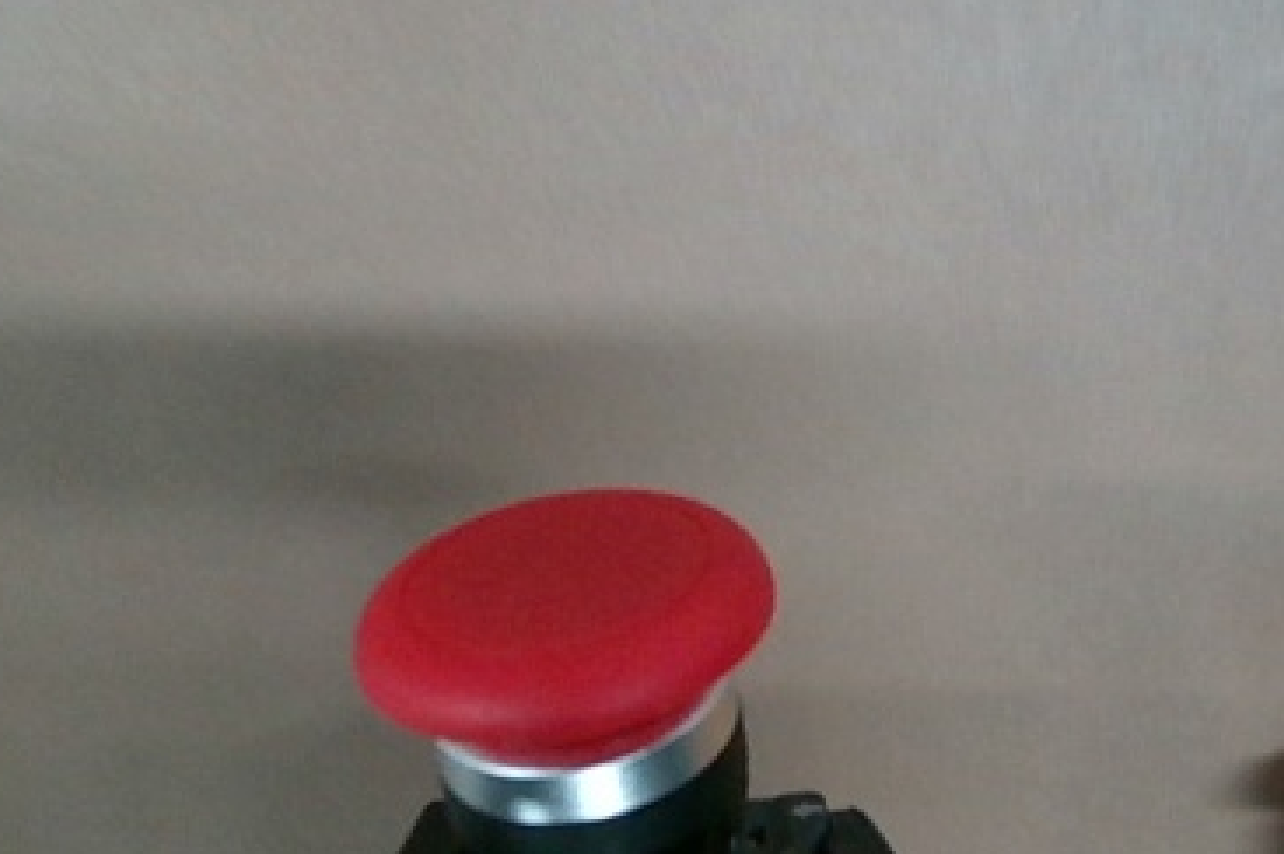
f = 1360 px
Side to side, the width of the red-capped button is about 3.6 cm.
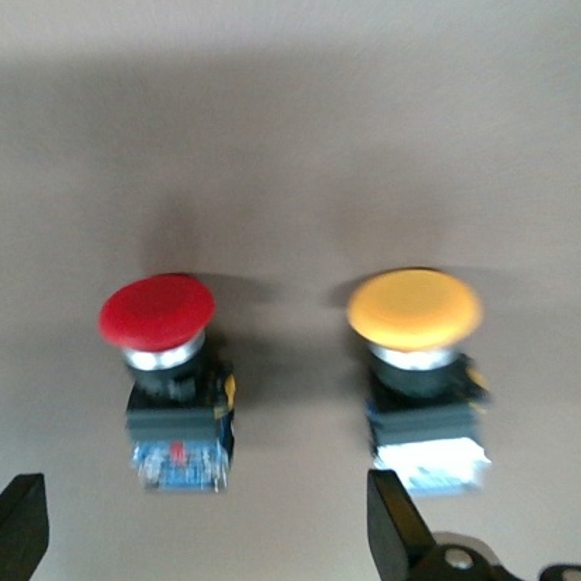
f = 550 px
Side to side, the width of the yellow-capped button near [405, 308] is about 3.8 cm.
